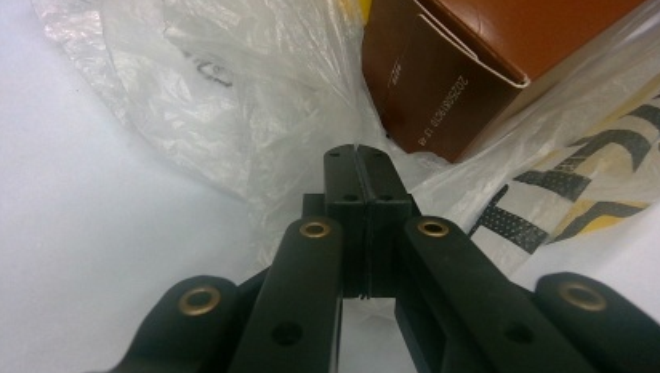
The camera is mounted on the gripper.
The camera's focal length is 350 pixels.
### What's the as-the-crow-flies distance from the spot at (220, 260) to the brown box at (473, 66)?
The estimated distance from the brown box at (473, 66) to the spot at (220, 260) is 9 cm.

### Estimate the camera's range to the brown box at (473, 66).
The image puts the brown box at (473, 66) at a depth of 8 cm.

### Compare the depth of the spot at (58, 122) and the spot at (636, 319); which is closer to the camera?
The nearer to the camera, of the spot at (58, 122) and the spot at (636, 319), is the spot at (636, 319).

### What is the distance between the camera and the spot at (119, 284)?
The image puts the spot at (119, 284) at a depth of 11 cm.

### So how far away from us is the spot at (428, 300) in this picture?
In this image, the depth of the spot at (428, 300) is roughly 6 cm.

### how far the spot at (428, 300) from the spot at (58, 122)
distance from the spot at (428, 300) to the spot at (58, 122) is roughly 14 cm

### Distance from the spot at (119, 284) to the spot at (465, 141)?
The direct distance between the spot at (465, 141) and the spot at (119, 284) works out to 11 cm.

